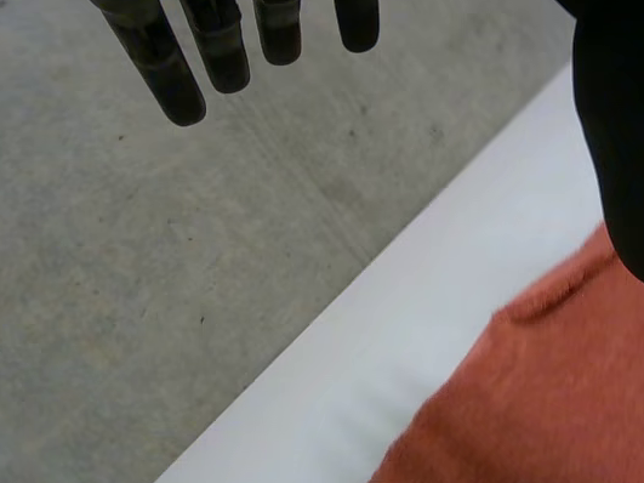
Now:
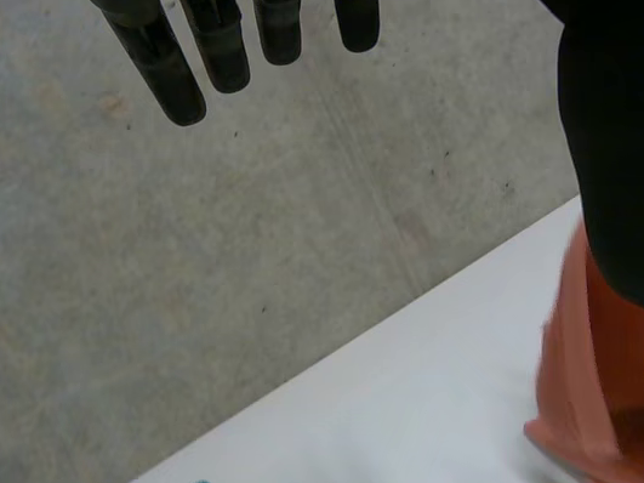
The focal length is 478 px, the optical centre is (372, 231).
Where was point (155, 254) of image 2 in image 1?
[62, 290]
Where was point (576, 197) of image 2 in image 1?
[508, 126]
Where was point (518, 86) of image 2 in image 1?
[423, 22]
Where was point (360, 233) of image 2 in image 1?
[289, 214]
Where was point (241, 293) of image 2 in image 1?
[173, 308]
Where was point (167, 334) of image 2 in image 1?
[100, 372]
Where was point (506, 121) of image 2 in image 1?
[419, 62]
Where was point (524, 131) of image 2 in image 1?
[440, 68]
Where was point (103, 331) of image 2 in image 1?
[23, 389]
